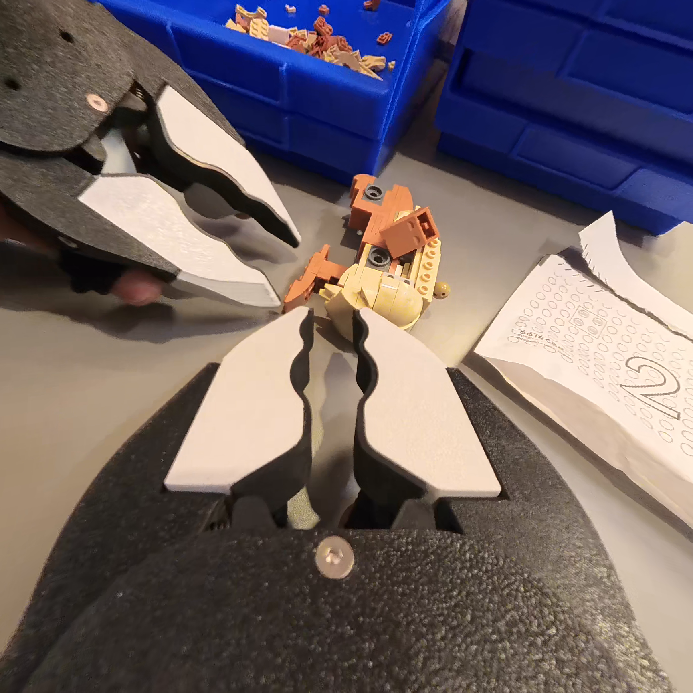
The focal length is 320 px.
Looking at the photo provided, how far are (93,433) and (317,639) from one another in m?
0.16

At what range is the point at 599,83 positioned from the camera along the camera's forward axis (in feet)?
0.61

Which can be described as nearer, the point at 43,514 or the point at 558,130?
the point at 43,514

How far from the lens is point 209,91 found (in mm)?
200

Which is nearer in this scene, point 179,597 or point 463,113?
point 179,597

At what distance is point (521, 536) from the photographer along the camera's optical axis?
6.0cm

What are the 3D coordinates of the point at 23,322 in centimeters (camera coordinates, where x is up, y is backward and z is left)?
(1.4, -16.8, 17.6)

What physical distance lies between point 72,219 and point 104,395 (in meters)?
0.09

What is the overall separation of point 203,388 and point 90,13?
0.505 ft

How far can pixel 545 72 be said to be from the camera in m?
0.19

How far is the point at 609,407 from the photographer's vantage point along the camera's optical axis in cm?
15.7

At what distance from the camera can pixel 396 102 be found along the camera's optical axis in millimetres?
174

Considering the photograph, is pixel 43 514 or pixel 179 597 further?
pixel 43 514

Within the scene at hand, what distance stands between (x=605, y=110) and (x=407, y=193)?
0.434 feet

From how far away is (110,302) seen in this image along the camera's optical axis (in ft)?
0.59

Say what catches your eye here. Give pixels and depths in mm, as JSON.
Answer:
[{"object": "white paper bag", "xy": [615, 364], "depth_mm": 195}, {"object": "model stand blue bins", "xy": [325, 93], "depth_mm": 174}]

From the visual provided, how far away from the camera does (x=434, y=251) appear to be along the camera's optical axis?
0.548 ft

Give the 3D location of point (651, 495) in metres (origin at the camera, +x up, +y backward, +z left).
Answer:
(-0.067, -0.159, -0.140)
